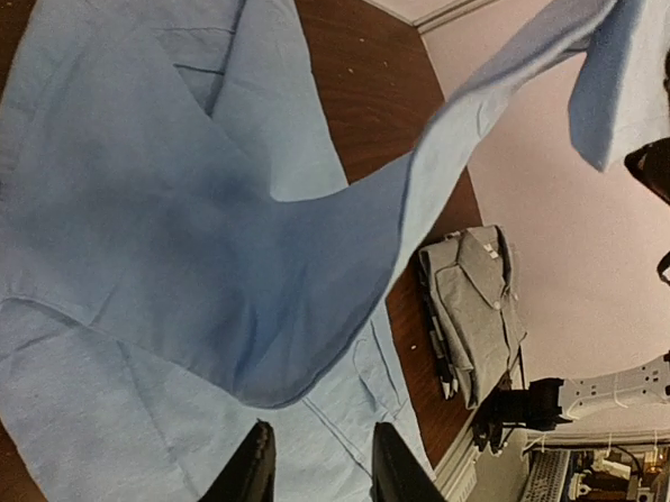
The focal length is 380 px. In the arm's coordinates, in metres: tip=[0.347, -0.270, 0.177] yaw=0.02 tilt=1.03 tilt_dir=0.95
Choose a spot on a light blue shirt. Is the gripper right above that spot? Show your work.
Light blue shirt: pixel (187, 271)
Where the gripper would land: (136, 388)
Error right in the picture ≈ 0.026 m
Error up in the picture ≈ 0.080 m
Picture right, in the arm's axes = (cos(yaw), sin(yaw)) = (cos(0.02), sin(0.02)) = (1.000, 0.020)
Picture up, in the arm's axes = (-sin(yaw), cos(yaw)) = (-0.020, 1.000)
Move = error right × picture right + error up × picture up = 0.026 × (1.000, 0.020) + 0.080 × (-0.020, 1.000) = (0.024, 0.081) m
New position = tip + move = (0.347, -0.270) + (0.024, 0.081) = (0.371, -0.189) m
Distance to move = √(0.024² + 0.081²) = 0.084 m
Lined up (within 0.02 m)? 0.084 ≥ 0.02, so no
